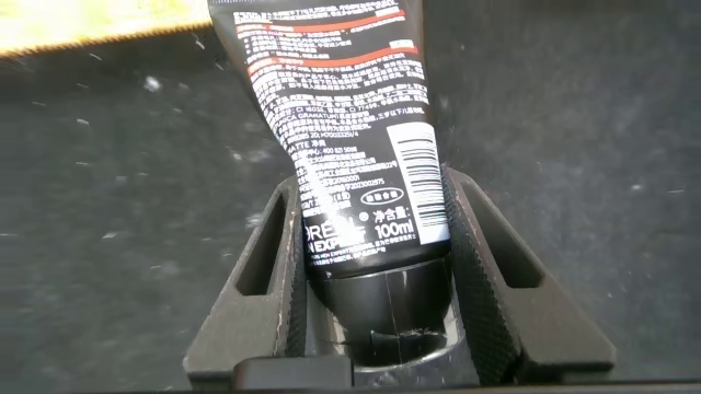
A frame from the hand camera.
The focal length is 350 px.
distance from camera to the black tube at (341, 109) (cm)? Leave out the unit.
10.9
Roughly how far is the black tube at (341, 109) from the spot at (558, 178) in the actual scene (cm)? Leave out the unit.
17.4
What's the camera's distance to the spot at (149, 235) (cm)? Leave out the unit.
17.9
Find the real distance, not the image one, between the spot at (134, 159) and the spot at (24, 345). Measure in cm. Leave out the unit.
10.1
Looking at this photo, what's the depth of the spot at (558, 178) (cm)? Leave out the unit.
21.9
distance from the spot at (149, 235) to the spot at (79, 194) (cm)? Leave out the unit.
3.9
